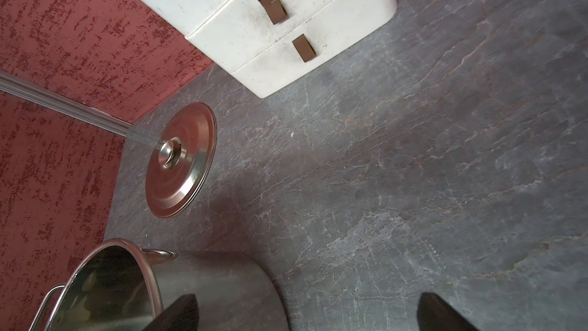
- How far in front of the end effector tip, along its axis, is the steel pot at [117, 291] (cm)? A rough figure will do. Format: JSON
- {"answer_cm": 16}
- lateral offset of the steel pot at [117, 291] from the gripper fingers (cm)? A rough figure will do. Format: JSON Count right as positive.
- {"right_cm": -26}
